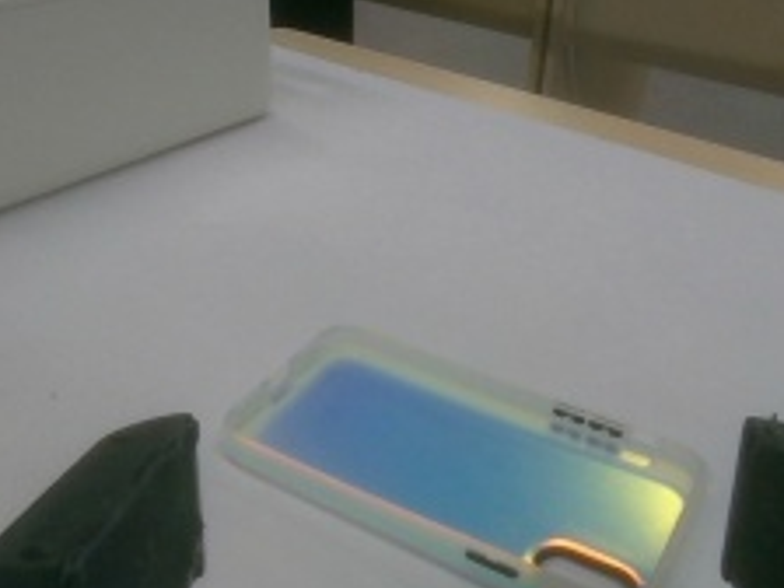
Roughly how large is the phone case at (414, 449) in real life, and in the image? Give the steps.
Real size ≈ 14.8 cm
Endpoints: (259, 387), (671, 552)
Size in the image = √((671 - 259)² + (552 - 387)²) = 444 px
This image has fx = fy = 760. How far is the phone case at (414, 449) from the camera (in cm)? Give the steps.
Depth = focal length · real size / size in the image = 760 · 14.8 / 444 = 25.3 cm
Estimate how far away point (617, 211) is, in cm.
37.8
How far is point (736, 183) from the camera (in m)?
0.400
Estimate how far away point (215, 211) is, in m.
0.376
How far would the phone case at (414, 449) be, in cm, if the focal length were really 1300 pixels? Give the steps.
Depth = focal length · real size / size in the image = 1300 · 14.8 / 444 = 43.3 cm
